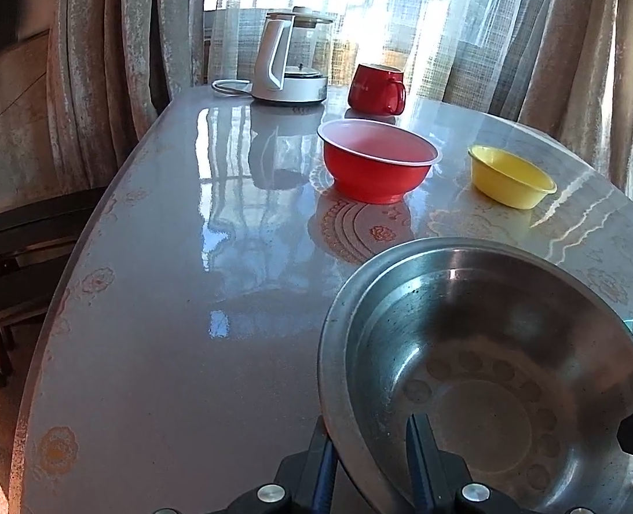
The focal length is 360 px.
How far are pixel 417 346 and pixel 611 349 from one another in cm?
11.2

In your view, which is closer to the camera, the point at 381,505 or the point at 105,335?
the point at 381,505

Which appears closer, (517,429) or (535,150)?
(517,429)

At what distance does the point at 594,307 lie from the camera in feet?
0.495

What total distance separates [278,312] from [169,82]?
34.51 inches

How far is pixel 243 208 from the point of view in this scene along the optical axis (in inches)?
11.49

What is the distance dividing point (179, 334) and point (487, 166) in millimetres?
336

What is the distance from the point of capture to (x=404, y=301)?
164mm

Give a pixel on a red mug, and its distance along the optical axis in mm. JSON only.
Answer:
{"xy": [376, 89], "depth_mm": 538}

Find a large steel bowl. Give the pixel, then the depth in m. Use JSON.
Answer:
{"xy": [489, 367], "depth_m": 0.170}

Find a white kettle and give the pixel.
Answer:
[289, 66]

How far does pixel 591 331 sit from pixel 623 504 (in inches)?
3.88

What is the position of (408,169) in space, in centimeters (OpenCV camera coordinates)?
(7.2, -7.3, 27.7)

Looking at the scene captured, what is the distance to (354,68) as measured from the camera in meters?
0.989

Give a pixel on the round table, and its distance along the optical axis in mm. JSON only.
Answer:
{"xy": [188, 332], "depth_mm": 188}

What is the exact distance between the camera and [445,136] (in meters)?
0.551

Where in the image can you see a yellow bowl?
[511, 177]

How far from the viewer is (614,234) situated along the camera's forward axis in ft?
1.265

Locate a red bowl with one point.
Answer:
[377,158]

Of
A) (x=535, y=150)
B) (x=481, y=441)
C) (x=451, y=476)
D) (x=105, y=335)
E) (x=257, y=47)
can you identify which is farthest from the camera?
(x=257, y=47)

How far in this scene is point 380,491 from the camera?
0.081 meters

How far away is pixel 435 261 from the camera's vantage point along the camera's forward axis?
169mm

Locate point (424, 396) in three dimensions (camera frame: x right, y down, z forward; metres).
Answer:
(0.053, 0.068, 0.159)
